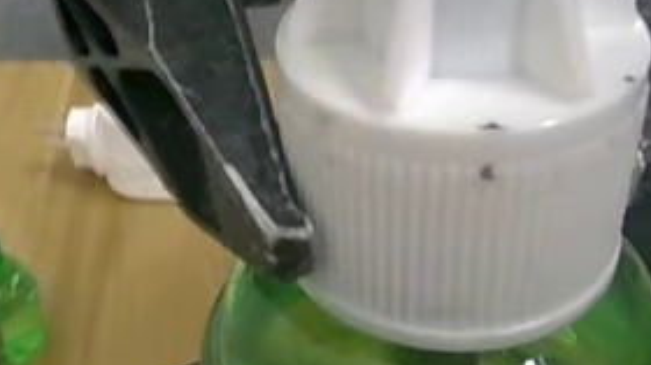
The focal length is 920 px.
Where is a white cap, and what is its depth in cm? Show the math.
Location: (463, 47)
Edges: (277, 56), (649, 56)
Apparent size = 649 − 277 = 372 px
Real size ≈ 2.4 cm
Distance from the camera = focal length × real size / apparent size = 920 × 2.4 / 372 = 5.9 cm
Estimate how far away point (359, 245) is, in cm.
6.3
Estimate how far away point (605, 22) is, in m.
0.06
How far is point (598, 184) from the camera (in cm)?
6.0
